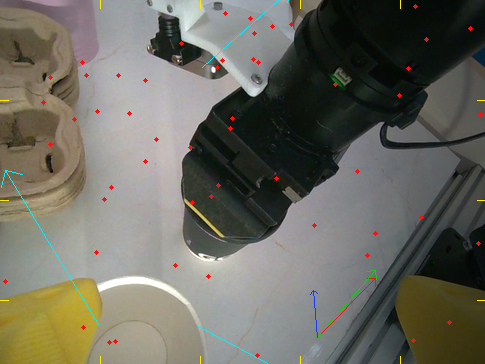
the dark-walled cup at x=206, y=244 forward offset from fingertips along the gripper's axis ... 13.9 cm.
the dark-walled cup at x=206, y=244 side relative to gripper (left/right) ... Left.
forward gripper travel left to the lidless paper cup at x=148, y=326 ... 10.5 cm.
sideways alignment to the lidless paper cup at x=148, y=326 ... 8.4 cm to the left.
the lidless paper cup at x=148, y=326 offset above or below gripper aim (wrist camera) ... 15.0 cm down.
